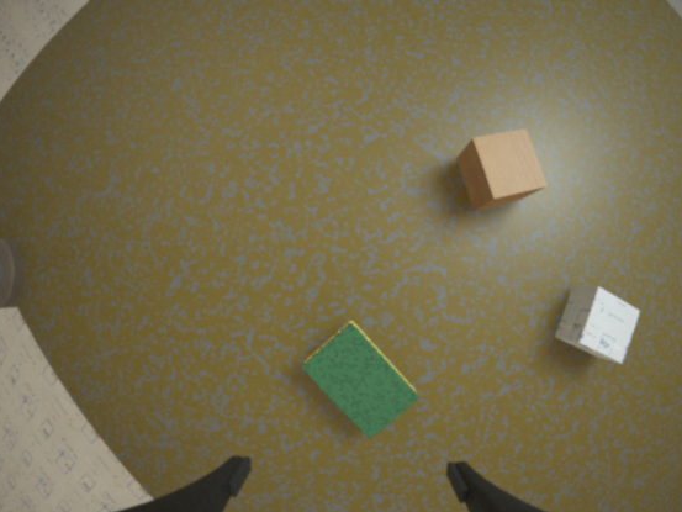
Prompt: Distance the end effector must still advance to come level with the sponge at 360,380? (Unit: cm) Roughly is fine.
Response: approximately 19 cm

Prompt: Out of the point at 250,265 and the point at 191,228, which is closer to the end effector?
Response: the point at 250,265

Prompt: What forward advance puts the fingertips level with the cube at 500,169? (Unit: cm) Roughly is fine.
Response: approximately 16 cm

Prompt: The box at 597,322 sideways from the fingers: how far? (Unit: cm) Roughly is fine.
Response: 22 cm right

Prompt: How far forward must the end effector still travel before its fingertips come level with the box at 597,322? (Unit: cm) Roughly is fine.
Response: approximately 17 cm

